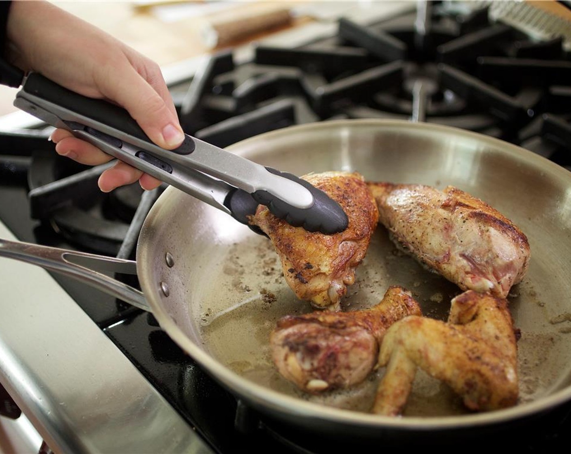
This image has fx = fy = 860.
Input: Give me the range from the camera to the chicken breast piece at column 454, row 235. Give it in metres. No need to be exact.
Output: Depth: 0.62 m.
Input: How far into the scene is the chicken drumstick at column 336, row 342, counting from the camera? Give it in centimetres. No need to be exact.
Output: About 53 cm from the camera.
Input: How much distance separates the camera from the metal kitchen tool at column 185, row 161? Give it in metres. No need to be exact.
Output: It's roughly 0.58 m from the lens.
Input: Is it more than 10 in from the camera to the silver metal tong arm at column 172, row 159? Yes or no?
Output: yes
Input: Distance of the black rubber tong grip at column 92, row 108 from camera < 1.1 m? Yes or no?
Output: yes
